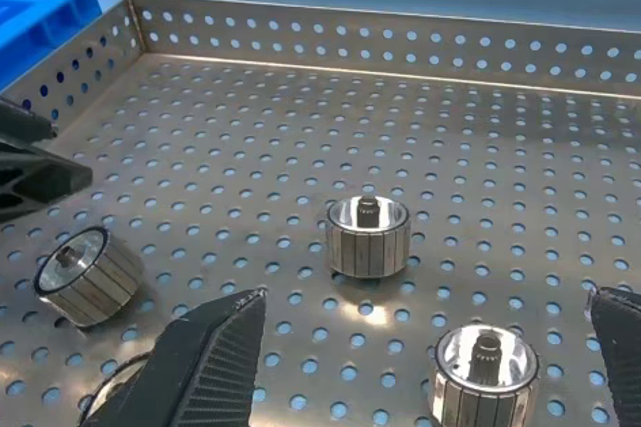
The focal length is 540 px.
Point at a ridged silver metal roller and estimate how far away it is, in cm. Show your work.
Location: (91, 276)
Edges: (60, 312), (120, 242)
Size in the image = √((120 − 60)² + (312 − 242)²) = 92 px
True size ≈ 3.6 cm
Depth = focal length × true size / size in the image = 540 × 3.6 / 92 = 21.1 cm
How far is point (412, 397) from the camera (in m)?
0.209
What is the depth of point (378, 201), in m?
0.239
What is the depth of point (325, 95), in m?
0.362
